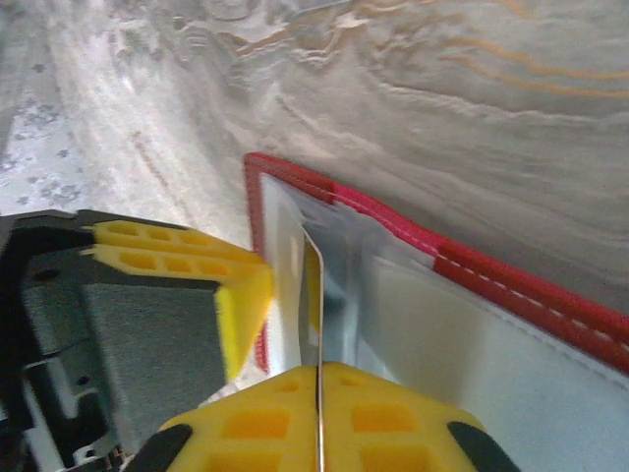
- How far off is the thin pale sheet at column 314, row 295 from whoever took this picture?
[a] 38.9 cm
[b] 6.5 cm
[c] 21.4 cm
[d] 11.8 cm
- d
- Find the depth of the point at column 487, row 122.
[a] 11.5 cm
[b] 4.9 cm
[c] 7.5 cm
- c
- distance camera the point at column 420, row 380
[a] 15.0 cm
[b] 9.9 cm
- b
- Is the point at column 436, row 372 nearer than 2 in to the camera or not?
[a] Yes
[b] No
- b
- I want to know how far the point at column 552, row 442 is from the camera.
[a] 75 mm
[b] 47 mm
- a
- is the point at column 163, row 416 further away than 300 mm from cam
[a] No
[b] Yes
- a
